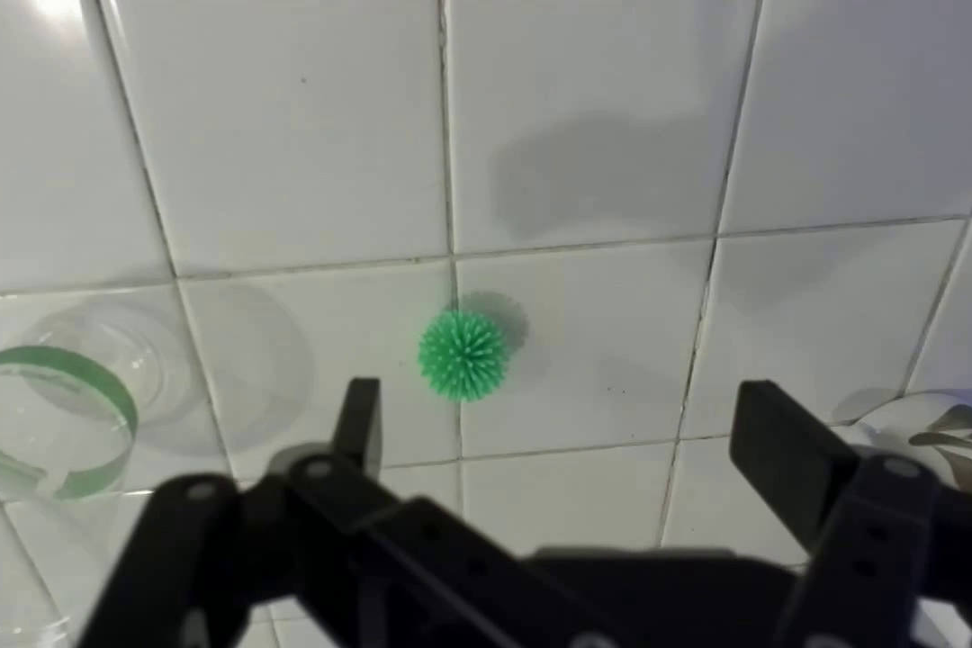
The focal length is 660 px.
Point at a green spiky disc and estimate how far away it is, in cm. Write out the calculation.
Location: (460, 345)
Edges: (418, 352), (506, 358)
Span in the image = sqrt((506 - 418)^2 + (358 - 352)^2) = 88 px
Real span: about 3.8 cm
Distance = focal length * real span / span in the image = 660 * 3.8 / 88 = 28.5 cm
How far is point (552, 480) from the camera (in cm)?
34.2
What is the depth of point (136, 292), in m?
0.27
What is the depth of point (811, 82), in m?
0.25
